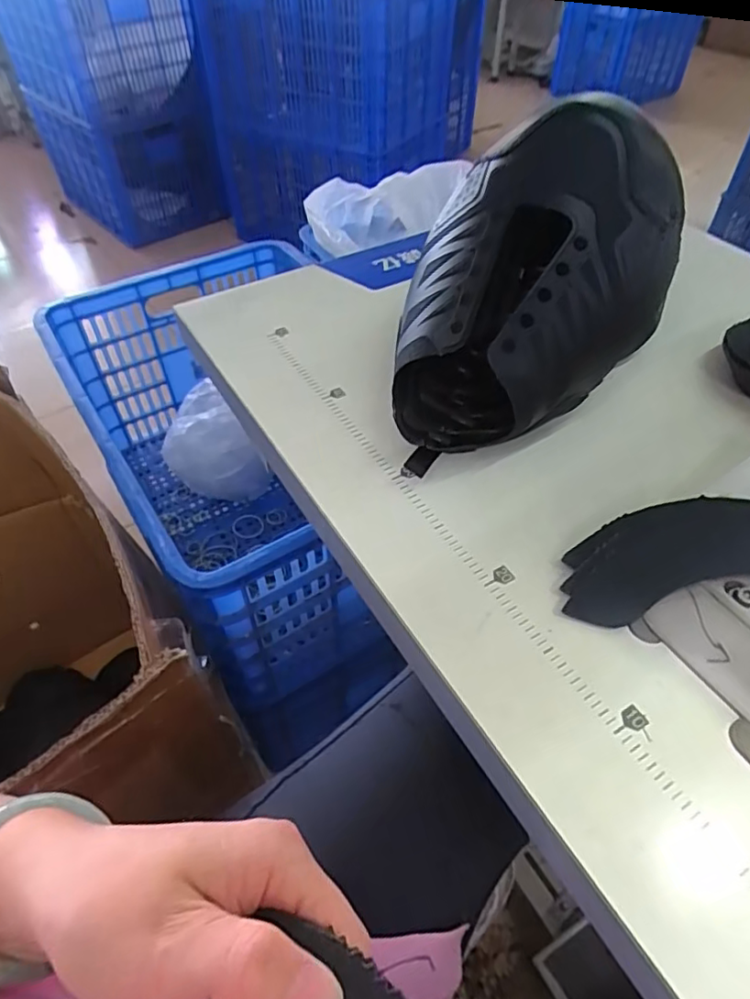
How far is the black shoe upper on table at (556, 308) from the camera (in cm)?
38.9
